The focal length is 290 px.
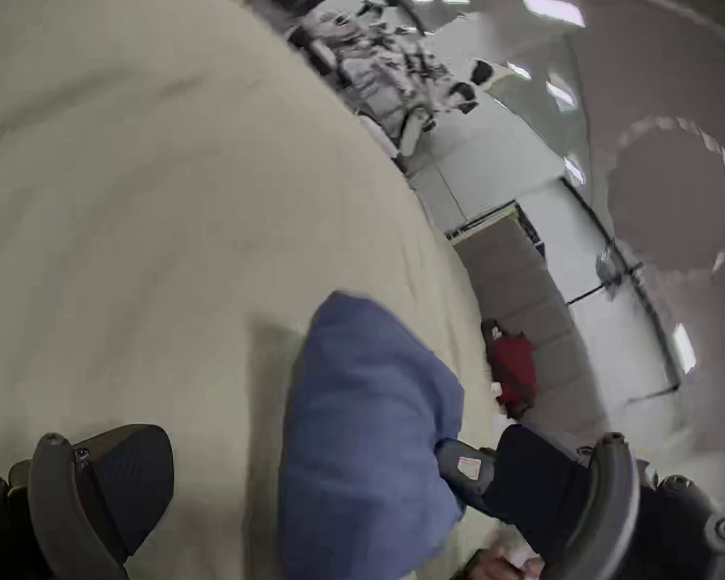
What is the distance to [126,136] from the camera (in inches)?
4.48

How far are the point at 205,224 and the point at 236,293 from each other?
0.045 m

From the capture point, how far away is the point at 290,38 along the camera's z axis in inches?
102.07

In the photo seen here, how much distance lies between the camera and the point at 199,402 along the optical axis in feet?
0.340

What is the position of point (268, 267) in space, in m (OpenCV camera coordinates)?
(-0.061, -0.015, 0.182)

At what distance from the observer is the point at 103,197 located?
0.307 ft

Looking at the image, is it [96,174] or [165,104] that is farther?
[165,104]

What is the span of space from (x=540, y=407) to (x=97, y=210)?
109.9cm

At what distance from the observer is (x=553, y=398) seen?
79.5 centimetres

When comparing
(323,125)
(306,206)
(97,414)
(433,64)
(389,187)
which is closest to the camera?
(97,414)

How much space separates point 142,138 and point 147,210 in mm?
58

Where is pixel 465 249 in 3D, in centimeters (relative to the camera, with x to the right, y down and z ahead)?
(50.3, -19.2, 134.3)

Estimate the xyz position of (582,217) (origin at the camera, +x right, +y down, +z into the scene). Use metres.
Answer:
(5.291, -1.675, 5.513)

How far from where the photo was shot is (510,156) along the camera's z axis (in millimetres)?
2682

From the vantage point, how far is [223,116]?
0.211 meters

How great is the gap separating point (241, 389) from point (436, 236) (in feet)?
3.210

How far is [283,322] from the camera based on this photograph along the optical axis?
172 millimetres

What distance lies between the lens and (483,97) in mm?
3127

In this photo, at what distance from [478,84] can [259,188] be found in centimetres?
271.5

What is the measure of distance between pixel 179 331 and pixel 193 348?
10 millimetres

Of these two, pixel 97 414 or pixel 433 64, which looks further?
pixel 433 64

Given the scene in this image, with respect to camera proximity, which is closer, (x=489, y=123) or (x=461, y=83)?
(x=461, y=83)

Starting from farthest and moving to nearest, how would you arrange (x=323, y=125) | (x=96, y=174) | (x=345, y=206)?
(x=323, y=125) → (x=345, y=206) → (x=96, y=174)
